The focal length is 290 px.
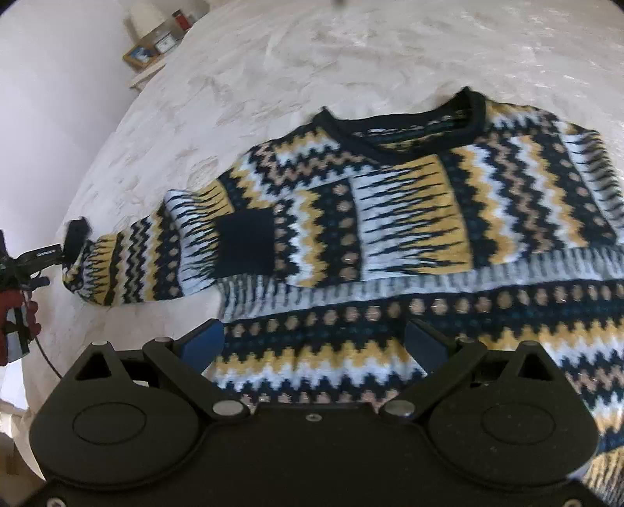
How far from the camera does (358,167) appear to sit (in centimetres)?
26.9

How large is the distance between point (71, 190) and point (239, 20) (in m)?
1.06

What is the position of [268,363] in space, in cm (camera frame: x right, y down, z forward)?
(-3.8, 8.3, 21.8)

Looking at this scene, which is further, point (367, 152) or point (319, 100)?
point (319, 100)

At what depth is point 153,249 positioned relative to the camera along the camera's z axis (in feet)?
1.05

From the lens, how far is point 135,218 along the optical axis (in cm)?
36.3

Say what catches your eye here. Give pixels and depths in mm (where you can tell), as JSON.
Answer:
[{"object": "navy cuff", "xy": [76, 236]}, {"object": "knitted sweater", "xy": [410, 218], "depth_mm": 230}, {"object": "white bed cover", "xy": [296, 62], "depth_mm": 406}]

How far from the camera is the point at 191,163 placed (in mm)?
368

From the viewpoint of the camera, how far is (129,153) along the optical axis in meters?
0.48

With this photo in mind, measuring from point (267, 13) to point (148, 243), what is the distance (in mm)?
749

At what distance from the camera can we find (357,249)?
0.773 ft

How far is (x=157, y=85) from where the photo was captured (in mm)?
626

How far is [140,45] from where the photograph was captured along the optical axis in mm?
997

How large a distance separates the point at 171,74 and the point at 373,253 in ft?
2.60

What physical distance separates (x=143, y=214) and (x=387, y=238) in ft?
1.10

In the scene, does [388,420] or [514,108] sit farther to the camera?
[514,108]

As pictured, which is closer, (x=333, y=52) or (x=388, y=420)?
(x=388, y=420)

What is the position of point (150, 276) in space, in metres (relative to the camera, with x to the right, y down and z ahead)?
(-0.197, 0.021, 0.304)
